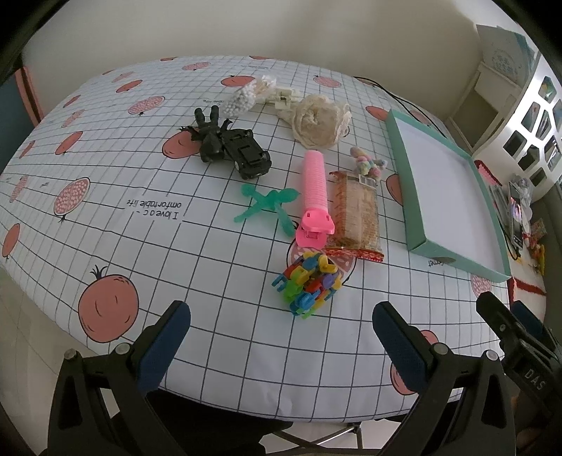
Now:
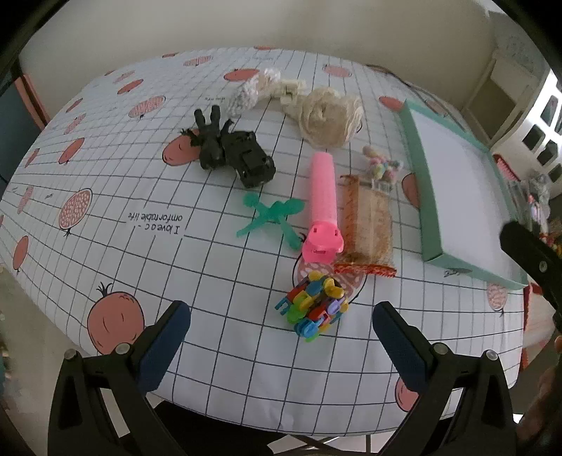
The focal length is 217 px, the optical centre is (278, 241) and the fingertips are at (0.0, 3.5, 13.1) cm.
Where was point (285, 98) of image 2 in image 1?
[279, 103]
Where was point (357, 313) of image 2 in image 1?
[348, 295]
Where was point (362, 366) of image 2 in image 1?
[356, 347]
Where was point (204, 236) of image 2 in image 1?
[203, 222]
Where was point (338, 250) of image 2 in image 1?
[330, 232]
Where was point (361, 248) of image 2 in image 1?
[351, 233]
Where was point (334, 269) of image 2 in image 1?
[326, 252]
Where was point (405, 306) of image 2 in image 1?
[393, 290]
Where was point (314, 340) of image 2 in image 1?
[309, 318]
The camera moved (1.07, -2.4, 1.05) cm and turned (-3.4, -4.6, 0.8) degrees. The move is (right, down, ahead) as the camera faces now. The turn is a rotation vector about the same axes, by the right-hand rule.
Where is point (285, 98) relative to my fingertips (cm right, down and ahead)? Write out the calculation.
In image 1: (279, 103)
Lens distortion: significant, but it mostly cancels in the depth
Without the rotation = (279, 103) rotated by (3.4, 4.6, -0.8) degrees = (295, 84)
Parallax in y = 84 - 98 = -14 px
Pixels from centre = 84 - 241 = -157 px
Depth = (focal length * move down - pixels from centre * move ahead) / parallax = (217 * (-2.4) - (-157) * 1.05) / (-14) = (-520.8 - (-164.85)) / (-14) = -355.95 / (-14) = 25.4 cm
Right of the camera ~ 1.0 cm
Down from the camera ~ -19.8 cm
From the fingertips = (right, down, depth) - fingertips = (1.0, -19.8, 25.4) - (0.0, 3.5, 13.1) = (1.0, -23.3, 12.3) cm
Between the fingers? no
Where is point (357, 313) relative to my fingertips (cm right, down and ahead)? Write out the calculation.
In image 1: (348, 295)
Lens distortion: too large to triangulate
Estimated depth ~ 16.4 cm
Right of the camera ~ 6.5 cm
Down from the camera ~ 6.0 cm
From the fingertips = (right, down, depth) - fingertips = (6.5, 6.0, 16.4) - (0.0, 3.5, 13.1) = (6.5, 2.5, 3.3) cm
Between the fingers? no
